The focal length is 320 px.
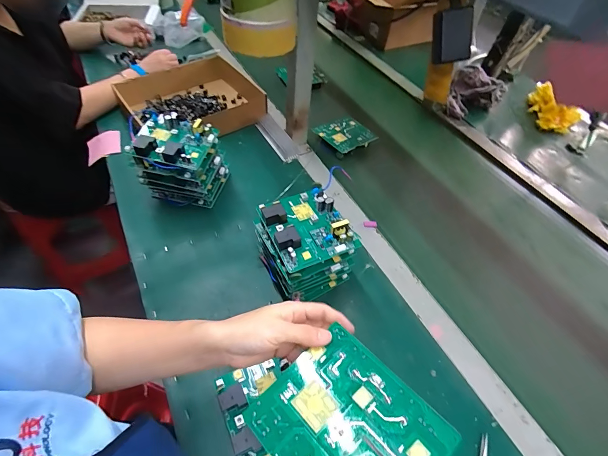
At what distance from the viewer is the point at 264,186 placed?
0.681m

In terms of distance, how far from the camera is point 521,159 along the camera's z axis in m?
0.815

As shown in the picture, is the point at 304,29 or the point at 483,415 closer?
the point at 483,415

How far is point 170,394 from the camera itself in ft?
1.459

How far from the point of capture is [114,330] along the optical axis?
0.323 meters

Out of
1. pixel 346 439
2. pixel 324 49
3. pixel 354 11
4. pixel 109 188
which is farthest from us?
pixel 324 49

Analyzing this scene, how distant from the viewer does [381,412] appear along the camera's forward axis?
26.1cm

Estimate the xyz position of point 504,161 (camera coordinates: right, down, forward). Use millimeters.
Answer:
(501, -167, 802)

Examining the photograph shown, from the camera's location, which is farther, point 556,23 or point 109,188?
point 109,188

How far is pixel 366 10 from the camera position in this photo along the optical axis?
1108 millimetres

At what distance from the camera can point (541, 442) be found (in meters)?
0.434

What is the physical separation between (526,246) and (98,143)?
95.3cm

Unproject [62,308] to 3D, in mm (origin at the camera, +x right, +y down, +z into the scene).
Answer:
(-219, 73, 292)

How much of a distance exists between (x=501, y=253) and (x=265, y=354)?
1.865 feet

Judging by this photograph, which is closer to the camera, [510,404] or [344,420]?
[344,420]

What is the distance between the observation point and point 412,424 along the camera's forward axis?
0.254 m

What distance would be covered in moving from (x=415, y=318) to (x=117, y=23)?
40.52 inches

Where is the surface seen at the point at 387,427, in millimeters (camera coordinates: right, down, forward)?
(66, 158, 254)

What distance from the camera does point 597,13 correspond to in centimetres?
25.2

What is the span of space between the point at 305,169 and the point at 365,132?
0.714 ft

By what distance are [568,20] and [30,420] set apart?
480 millimetres

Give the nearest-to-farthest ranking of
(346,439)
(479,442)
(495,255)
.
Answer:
(346,439), (479,442), (495,255)

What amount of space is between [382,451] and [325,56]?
1.353 metres
